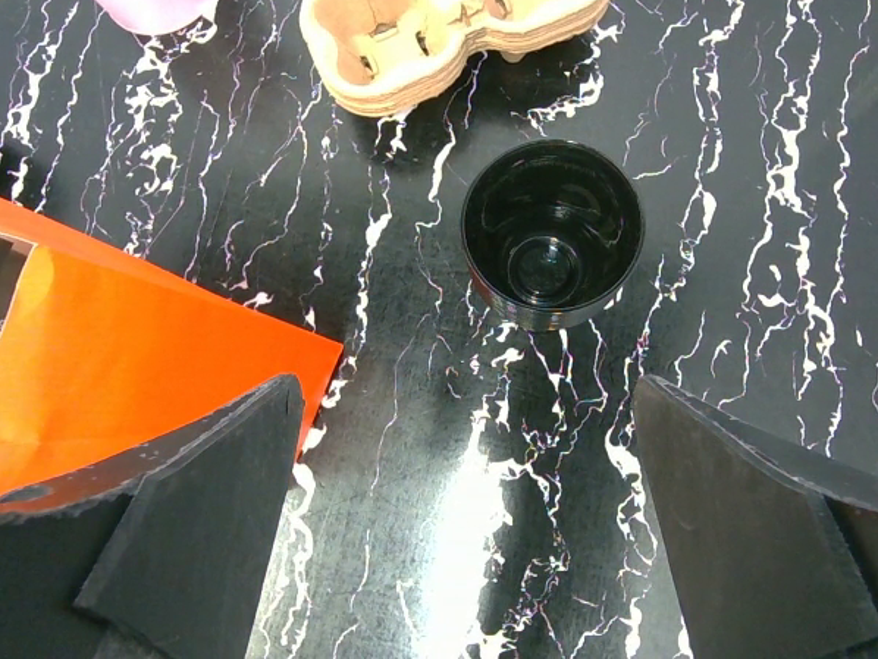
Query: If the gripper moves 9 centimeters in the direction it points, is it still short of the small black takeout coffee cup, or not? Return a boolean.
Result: true
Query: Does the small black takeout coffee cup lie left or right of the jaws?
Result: right
